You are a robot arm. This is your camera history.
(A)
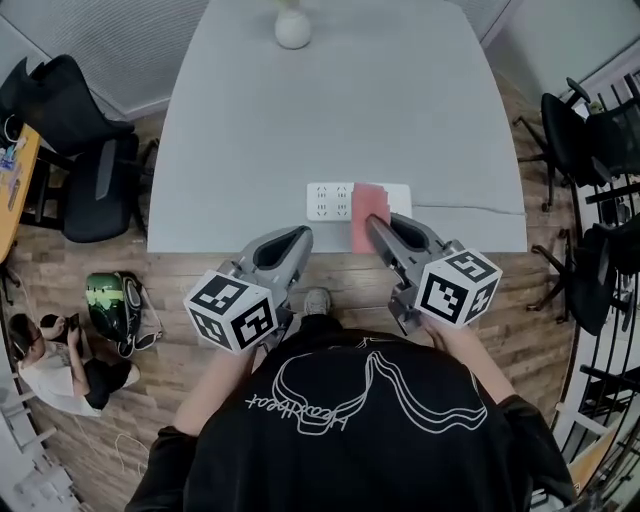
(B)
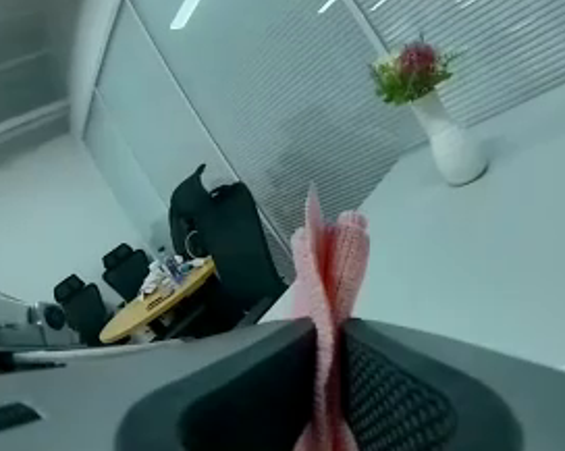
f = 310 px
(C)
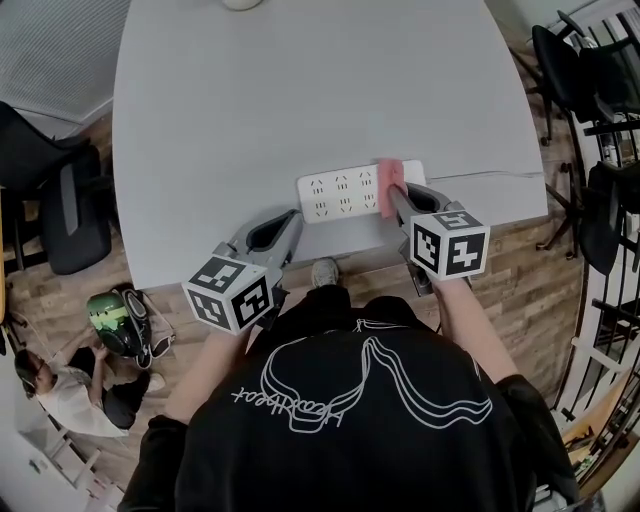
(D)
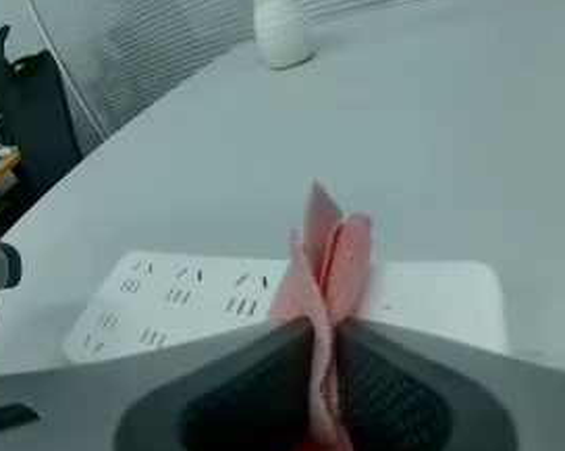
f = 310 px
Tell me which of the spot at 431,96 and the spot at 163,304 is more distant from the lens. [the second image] The spot at 163,304, I'd say.
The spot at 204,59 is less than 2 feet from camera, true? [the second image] No
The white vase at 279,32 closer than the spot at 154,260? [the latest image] No
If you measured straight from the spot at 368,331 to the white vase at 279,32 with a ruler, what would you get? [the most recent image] Estimated: 1.7 feet.
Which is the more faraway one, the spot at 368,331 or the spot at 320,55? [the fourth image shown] The spot at 320,55 lies farther out.
